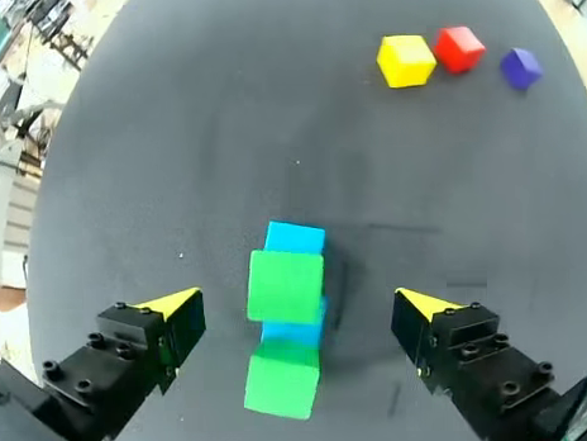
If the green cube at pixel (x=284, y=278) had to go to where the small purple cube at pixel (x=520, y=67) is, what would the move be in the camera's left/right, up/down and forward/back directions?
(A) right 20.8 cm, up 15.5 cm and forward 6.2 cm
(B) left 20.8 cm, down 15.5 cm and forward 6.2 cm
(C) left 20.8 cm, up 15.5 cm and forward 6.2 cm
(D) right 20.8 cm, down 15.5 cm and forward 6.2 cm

A

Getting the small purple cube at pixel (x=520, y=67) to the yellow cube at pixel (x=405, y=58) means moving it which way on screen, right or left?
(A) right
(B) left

B

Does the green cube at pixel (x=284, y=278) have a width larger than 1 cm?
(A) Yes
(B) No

A

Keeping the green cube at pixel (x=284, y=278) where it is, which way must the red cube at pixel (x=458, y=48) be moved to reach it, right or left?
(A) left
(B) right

A

